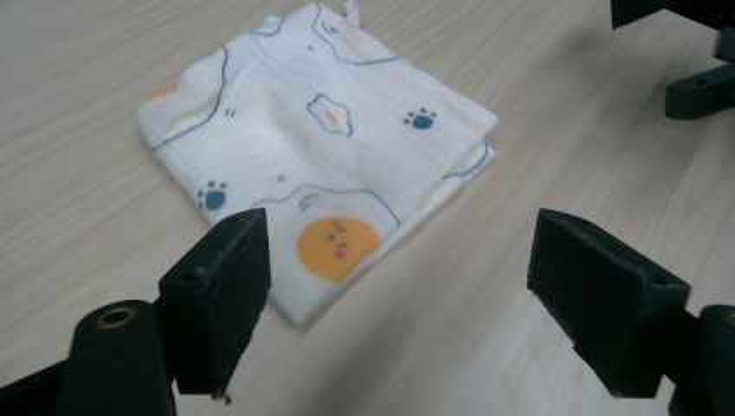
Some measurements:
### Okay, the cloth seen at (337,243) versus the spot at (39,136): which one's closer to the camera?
The cloth seen at (337,243) is nearer.

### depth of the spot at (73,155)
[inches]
About 7.7 in.

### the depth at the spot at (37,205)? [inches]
The depth is 7.1 in.

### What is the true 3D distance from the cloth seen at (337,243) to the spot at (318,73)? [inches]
Estimated: 4.2 in.

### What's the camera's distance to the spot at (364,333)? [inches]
It's 6.3 in away.

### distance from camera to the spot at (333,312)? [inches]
Maybe 6.4 in.

